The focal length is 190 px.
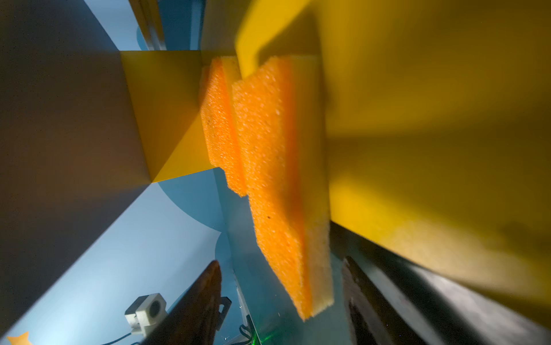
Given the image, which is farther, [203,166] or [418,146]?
[203,166]

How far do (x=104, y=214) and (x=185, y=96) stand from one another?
235mm

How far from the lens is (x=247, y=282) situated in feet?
1.60

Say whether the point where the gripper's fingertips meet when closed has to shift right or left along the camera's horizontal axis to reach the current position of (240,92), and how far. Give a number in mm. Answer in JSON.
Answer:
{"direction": "left", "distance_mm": 20}

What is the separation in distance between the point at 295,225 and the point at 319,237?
0.01 meters

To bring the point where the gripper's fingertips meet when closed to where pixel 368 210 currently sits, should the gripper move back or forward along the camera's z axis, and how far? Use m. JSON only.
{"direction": "back", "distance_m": 0.022}

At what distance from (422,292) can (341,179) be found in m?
0.05

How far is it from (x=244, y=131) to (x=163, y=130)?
26.6cm

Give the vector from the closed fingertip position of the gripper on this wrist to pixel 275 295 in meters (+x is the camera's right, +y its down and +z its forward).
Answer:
(-0.001, 0.125, 0.172)

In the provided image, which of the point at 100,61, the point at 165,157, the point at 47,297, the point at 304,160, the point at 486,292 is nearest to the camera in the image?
the point at 486,292

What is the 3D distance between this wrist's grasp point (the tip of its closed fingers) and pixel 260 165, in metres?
0.05

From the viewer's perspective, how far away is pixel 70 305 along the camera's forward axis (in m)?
0.62

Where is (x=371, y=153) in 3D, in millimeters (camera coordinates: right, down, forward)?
(32, -2, 66)

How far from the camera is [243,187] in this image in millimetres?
183

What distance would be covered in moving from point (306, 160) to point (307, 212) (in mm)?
22

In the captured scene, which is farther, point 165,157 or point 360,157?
point 165,157

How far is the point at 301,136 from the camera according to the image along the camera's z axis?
79 mm

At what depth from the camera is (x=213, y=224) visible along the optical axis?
0.77 m

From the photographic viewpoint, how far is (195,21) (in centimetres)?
37.3

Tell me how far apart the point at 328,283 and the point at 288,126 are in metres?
0.07

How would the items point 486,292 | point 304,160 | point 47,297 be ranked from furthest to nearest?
point 47,297 → point 304,160 → point 486,292

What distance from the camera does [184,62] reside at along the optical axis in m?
0.33

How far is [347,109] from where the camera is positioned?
0.230 feet

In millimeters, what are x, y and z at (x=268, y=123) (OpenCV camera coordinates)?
(-4, -15, 88)

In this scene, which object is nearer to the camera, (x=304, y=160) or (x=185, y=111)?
(x=304, y=160)

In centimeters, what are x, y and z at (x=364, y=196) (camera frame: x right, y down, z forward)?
(3.3, 1.3, 7.3)

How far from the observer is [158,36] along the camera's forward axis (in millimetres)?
296
